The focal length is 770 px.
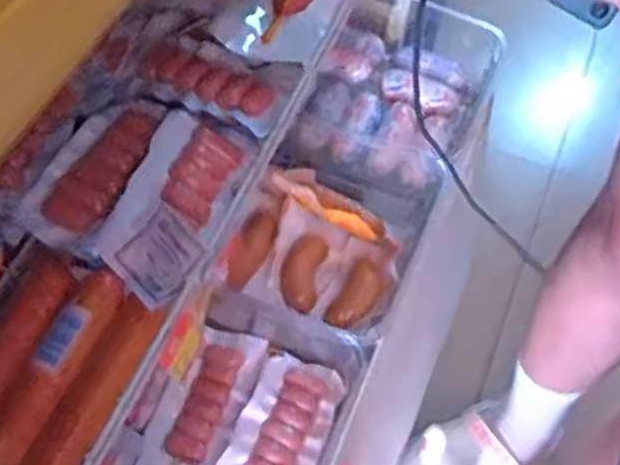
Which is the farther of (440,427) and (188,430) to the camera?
(440,427)

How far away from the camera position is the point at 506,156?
4.315 ft

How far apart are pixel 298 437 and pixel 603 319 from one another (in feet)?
1.08

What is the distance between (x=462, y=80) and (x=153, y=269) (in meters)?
0.55

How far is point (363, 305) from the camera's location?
70.2 centimetres

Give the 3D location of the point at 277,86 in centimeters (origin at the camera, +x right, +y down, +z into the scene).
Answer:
(-2.3, -10.1, 53.5)

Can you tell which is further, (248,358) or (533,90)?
(533,90)

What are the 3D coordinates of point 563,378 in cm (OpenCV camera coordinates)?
(27.0, 15.6, 84.7)

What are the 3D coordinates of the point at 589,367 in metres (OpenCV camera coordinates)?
(0.287, 0.139, 0.820)

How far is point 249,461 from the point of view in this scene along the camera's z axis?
0.58 metres

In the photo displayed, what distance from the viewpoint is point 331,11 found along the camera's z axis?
0.55 metres

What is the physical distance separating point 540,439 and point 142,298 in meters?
0.65

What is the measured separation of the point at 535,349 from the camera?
0.83 metres

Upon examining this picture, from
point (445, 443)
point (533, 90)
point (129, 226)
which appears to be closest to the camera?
point (129, 226)

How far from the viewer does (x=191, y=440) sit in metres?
0.59

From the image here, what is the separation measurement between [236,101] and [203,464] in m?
0.28

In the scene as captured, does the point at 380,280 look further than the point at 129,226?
Yes

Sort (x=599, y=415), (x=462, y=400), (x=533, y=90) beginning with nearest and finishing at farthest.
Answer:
(x=599, y=415), (x=462, y=400), (x=533, y=90)

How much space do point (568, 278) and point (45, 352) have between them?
500 millimetres

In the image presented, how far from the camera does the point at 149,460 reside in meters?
0.58

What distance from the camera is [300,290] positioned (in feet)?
2.35

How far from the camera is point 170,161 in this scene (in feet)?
1.54

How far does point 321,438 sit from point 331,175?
1.012 feet
